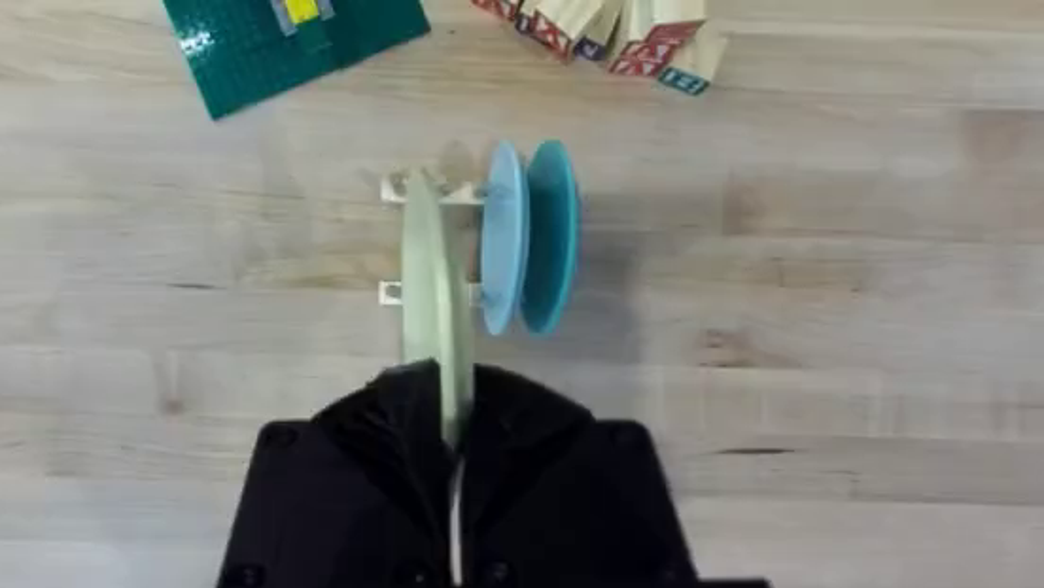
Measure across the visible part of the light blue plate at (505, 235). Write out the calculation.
True size ≈ 10.8 cm
Edges: (504, 142), (504, 329)
Apparent size = 329 - 142 = 187 px
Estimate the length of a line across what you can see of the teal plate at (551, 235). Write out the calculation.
True size ≈ 10.5 cm
Edges: (546, 332), (557, 141)
Apparent size = √((557 - 546)² + (332 - 141)²) = 191 px
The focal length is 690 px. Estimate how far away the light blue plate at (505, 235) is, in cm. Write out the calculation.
Depth = focal length × true size / apparent size = 690 × 10.8 / 187 = 39.9 cm
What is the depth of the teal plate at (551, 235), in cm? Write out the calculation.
Depth = focal length × true size / apparent size = 690 × 10.5 / 191 = 37.9 cm
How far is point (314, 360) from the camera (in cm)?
47.7
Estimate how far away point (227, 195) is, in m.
0.472
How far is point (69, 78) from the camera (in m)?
0.469
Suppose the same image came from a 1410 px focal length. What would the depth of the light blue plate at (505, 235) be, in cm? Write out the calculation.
Depth = focal length × true size / apparent size = 1410 × 10.8 / 187 = 81.4 cm
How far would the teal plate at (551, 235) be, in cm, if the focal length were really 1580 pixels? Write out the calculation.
Depth = focal length × true size / apparent size = 1580 × 10.5 / 191 = 86.9 cm
